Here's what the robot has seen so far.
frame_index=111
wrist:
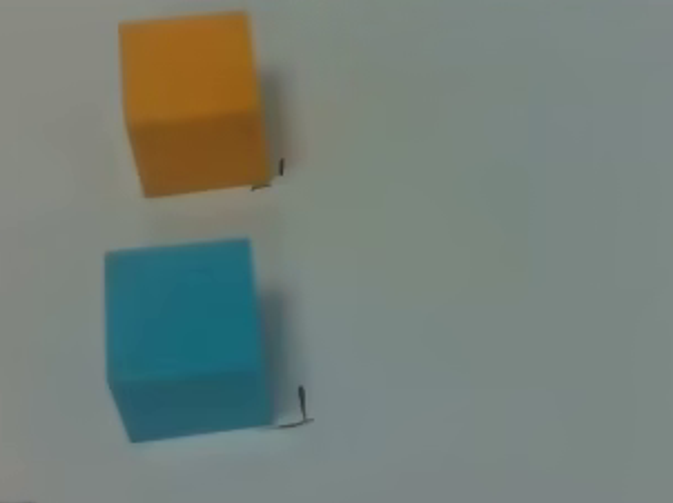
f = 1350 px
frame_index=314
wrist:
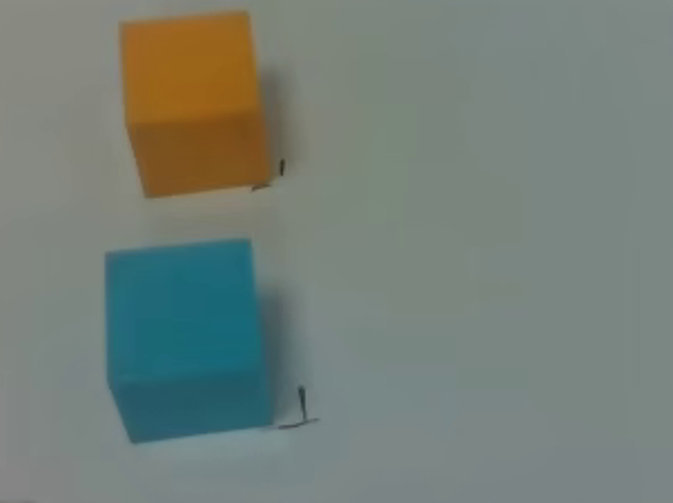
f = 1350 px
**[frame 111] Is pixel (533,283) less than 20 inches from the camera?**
yes

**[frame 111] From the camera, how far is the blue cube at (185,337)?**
about 14.3 inches

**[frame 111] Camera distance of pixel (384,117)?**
about 17.8 inches

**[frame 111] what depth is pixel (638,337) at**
about 15.9 inches

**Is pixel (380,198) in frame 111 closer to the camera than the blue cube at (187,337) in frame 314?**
no

